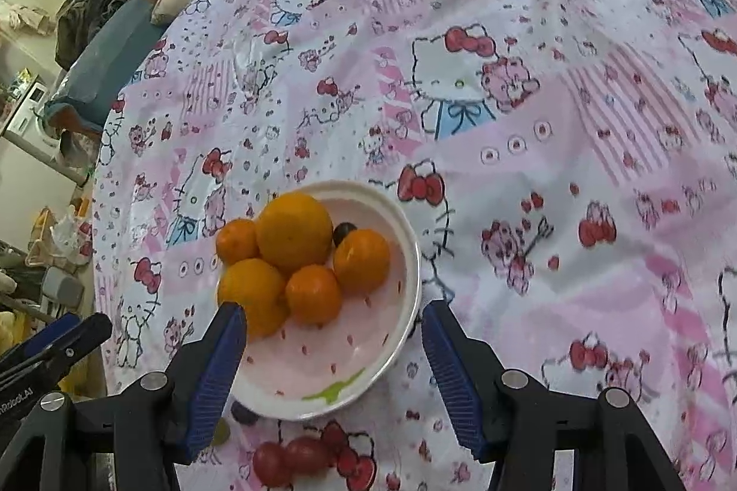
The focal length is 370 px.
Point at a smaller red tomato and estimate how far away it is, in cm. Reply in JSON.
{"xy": [270, 466], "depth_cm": 21.7}
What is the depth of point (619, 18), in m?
0.21
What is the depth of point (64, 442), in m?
0.05
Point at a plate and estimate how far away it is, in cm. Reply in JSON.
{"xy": [296, 375], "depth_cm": 26.6}
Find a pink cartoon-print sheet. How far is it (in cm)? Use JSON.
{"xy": [582, 85], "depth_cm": 21.8}
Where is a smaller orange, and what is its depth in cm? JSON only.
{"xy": [313, 296], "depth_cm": 25.9}
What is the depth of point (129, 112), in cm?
52.9
